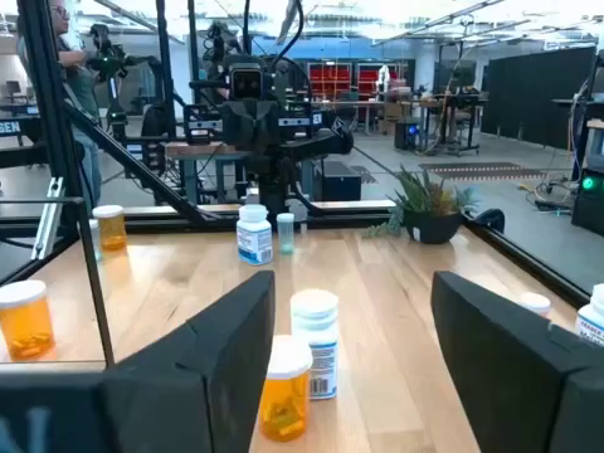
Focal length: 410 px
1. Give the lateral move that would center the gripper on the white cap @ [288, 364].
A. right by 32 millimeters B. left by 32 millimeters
B
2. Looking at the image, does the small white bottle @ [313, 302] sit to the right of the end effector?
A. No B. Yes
A
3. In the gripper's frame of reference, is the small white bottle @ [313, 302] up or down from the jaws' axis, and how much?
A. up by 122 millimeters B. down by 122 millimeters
B
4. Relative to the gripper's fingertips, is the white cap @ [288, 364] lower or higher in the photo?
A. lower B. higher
A
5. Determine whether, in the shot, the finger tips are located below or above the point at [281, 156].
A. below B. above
A
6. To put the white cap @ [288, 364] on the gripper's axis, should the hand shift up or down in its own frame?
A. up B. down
B
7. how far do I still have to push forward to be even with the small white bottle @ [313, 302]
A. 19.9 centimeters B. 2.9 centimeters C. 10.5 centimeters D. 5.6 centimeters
A
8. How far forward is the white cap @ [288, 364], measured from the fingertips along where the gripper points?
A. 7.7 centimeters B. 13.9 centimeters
B
